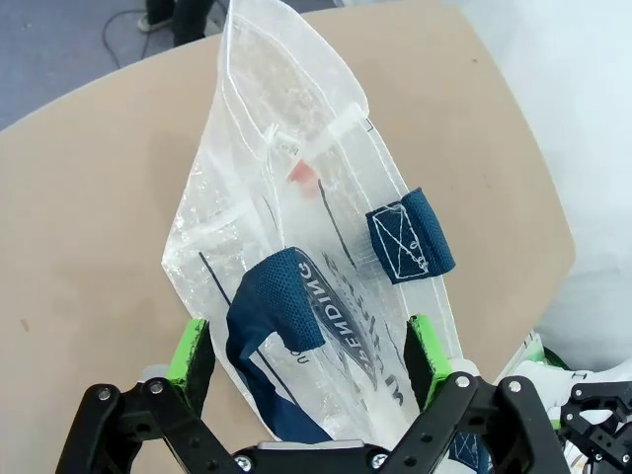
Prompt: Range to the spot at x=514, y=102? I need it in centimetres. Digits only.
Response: 55.2

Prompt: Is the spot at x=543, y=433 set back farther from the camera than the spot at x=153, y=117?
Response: no

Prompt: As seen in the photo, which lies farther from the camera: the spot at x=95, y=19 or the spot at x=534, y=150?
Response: spot at x=95, y=19

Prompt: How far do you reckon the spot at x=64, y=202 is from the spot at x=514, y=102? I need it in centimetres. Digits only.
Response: 69.7

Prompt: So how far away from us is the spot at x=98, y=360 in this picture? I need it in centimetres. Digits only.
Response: 27.6

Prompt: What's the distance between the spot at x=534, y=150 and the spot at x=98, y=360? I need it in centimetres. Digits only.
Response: 71.9

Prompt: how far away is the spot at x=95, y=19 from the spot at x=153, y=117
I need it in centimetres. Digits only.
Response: 135.6

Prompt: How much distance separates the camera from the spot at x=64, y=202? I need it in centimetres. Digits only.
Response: 27.9

